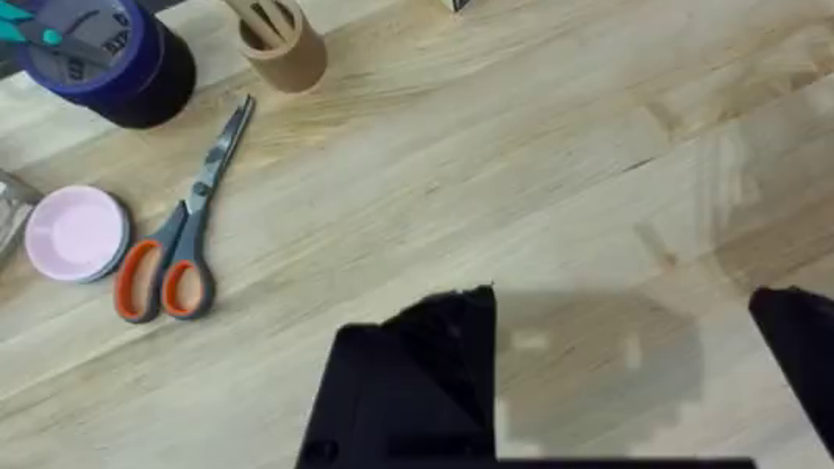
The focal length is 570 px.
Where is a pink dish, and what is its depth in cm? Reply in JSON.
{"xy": [78, 224], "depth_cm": 47.4}
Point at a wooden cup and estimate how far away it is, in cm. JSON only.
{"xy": [289, 64], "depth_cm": 46.3}
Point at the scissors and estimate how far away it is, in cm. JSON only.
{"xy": [164, 255], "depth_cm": 46.6}
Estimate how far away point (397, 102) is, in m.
0.50
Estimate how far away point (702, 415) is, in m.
0.45
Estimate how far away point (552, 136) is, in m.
0.49
